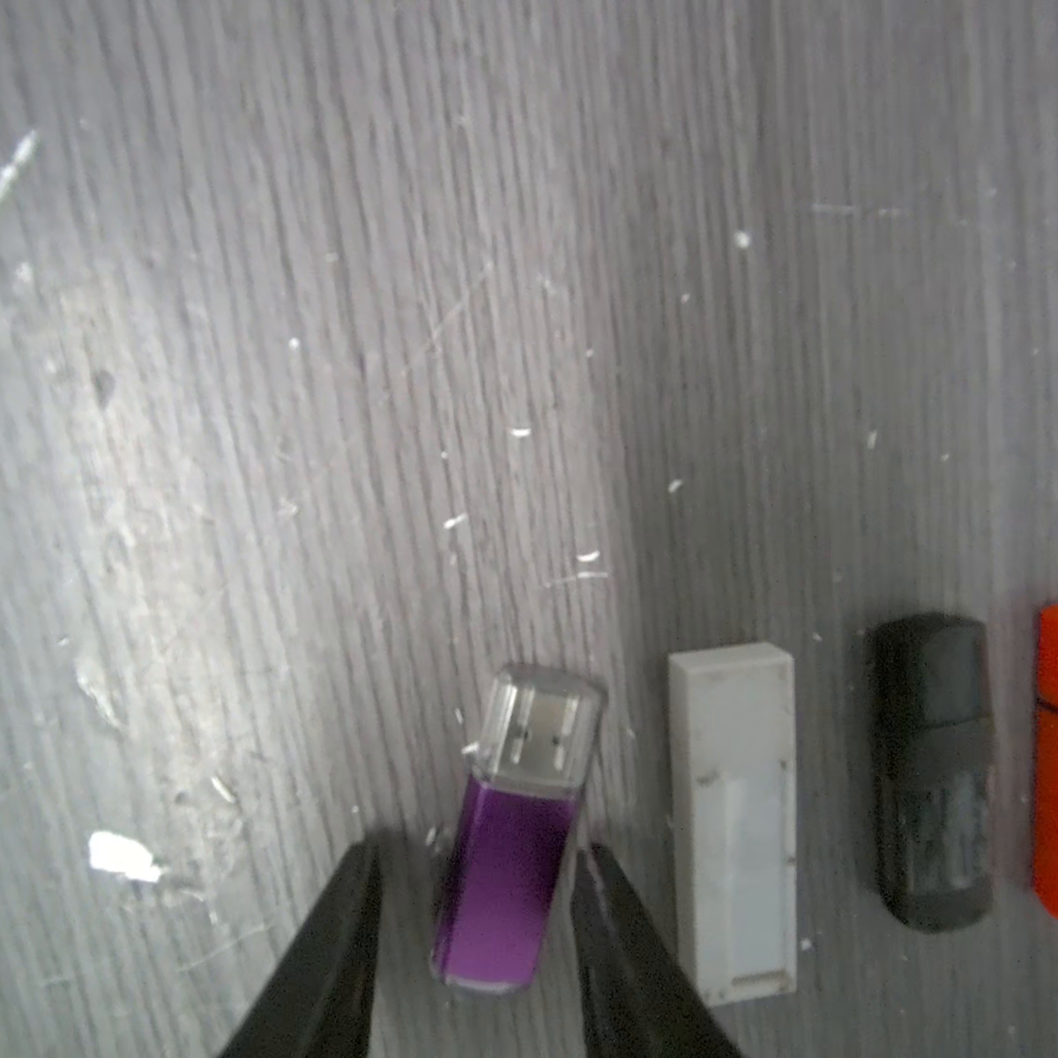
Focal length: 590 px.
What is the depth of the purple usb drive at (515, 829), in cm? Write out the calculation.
Physical size ≈ 1.9 cm
Edge pixels: (458, 819), (578, 841)
Size in the image = √((578 - 458)² + (841 - 819)²) = 122 px
Distance = focal length · physical size / size in the image = 590 · 1.9 / 122 = 9.2 cm
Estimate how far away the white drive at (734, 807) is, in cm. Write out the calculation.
Physical size ≈ 5.6 cm
Edge pixels: (731, 645), (738, 1002)
Size in the image = √((738 - 731)² + (1002 - 645)²) = 357 px
Distance = focal length · physical size / size in the image = 590 · 5.6 / 357 = 9.3 cm
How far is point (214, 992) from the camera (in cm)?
9.6
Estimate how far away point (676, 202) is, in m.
0.086
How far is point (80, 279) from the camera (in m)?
0.080
